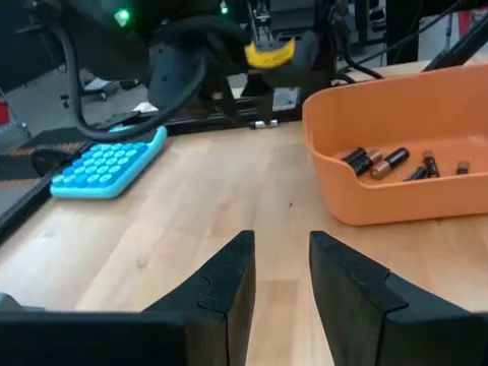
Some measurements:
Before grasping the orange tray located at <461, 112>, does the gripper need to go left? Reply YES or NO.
NO
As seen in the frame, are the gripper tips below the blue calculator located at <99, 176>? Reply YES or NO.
YES
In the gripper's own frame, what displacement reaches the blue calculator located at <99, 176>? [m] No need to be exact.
left: 0.21 m; down: 0.07 m; forward: 0.29 m
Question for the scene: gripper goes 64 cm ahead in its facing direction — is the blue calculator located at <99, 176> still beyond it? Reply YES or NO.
NO
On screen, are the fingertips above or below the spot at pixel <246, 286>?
above
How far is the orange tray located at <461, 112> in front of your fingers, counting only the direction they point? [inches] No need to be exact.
~10 in
